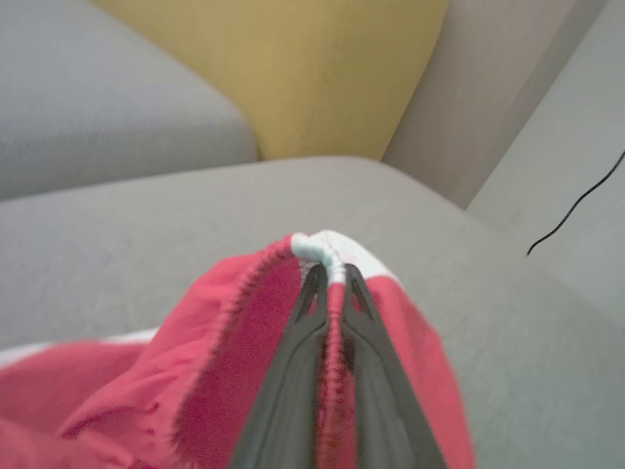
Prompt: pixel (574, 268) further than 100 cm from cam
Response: no

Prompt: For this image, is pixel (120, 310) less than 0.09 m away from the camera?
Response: no

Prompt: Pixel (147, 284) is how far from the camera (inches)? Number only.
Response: 6.8

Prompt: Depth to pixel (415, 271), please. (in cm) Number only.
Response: 27.4

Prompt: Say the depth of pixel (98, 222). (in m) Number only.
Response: 0.201

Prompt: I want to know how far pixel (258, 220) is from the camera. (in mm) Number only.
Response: 256

